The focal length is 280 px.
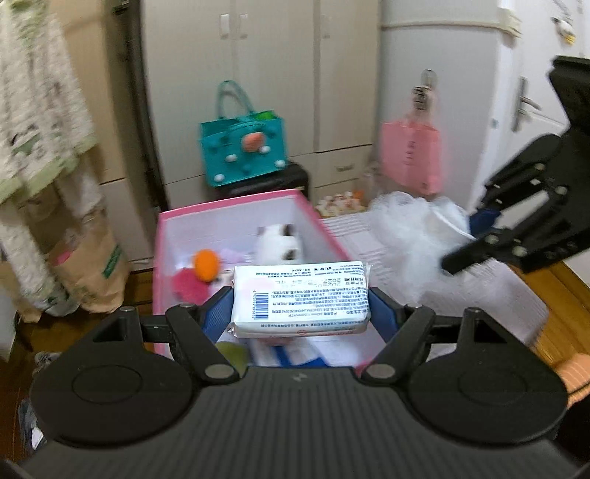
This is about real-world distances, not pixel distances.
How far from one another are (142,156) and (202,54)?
59.1cm

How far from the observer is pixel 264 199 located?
1.335ft

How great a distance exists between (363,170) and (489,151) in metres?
0.747

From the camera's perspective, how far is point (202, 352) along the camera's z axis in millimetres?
69

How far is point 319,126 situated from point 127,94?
0.901 m

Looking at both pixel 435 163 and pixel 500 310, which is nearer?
pixel 500 310

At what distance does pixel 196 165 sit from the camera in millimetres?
1040

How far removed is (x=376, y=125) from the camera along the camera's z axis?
132.3 cm

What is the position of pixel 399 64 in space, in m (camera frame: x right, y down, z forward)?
(0.464, -0.750, 1.046)

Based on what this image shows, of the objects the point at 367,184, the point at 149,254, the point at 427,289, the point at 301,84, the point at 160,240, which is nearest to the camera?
the point at 427,289

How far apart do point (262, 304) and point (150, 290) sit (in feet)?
4.189

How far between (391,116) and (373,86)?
0.182 meters

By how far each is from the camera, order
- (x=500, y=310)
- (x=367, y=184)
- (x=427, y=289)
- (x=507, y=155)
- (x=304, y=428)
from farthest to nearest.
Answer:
(x=367, y=184)
(x=507, y=155)
(x=500, y=310)
(x=427, y=289)
(x=304, y=428)

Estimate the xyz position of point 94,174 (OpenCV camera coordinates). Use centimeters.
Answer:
(-87.1, -22.5, 92.5)

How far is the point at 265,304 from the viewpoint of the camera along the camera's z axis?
141mm

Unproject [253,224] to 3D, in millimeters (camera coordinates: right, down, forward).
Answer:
(-68, -5, 420)

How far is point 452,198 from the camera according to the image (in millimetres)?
968

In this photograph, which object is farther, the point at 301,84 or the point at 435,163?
the point at 301,84

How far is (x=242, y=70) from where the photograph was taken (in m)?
0.917

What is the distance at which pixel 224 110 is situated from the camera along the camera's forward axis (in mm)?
971

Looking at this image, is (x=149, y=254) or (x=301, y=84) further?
(x=149, y=254)

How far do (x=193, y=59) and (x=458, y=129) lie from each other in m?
1.005

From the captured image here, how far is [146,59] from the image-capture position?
0.726m
